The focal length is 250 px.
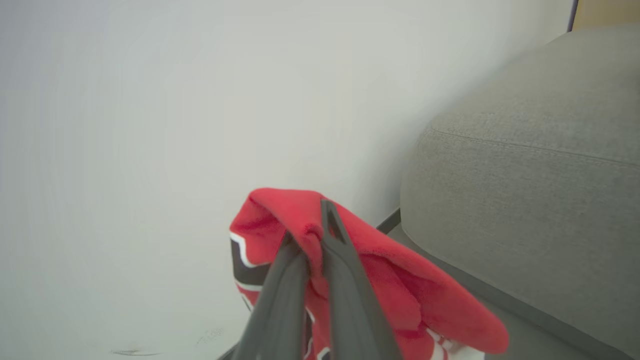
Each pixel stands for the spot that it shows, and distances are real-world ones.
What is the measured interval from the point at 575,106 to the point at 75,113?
52.2 cm

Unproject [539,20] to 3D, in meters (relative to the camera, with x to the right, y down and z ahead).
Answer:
(0.794, -0.559, 0.827)

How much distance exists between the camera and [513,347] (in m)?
0.359

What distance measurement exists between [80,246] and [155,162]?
11.2 cm

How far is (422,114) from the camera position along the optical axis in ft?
1.792

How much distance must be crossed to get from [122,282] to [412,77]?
564 mm

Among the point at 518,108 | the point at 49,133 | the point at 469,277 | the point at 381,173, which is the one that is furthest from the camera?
the point at 381,173

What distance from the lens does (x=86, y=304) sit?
0.256 meters

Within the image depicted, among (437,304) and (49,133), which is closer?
(437,304)

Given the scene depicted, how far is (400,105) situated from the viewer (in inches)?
19.25

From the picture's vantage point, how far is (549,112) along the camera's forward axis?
0.912 ft

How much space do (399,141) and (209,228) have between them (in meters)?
0.404

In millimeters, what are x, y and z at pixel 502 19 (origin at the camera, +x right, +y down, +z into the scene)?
(507, -432, 644)

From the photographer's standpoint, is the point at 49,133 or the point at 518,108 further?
the point at 518,108

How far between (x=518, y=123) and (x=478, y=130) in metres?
0.043

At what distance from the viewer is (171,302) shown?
0.317 metres

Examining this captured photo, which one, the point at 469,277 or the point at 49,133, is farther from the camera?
the point at 469,277

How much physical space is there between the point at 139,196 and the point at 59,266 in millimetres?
101

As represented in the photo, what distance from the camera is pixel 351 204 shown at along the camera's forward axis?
0.488 meters

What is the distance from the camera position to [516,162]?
0.900 ft

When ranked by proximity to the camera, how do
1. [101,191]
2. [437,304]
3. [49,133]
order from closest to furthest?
[437,304]
[49,133]
[101,191]

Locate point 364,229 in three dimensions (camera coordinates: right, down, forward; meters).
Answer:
(0.018, 0.022, 0.099)

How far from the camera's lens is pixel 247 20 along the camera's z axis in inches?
10.80
